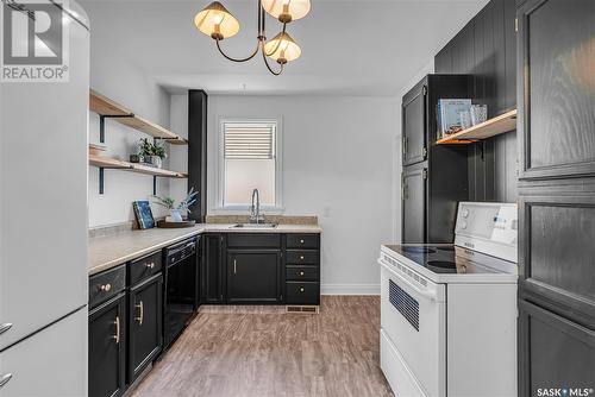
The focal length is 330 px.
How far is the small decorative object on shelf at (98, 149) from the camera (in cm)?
242.5
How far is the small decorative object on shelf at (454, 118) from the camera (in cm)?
225.4
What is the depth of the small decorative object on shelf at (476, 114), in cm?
210.7
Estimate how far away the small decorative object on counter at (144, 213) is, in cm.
349.0
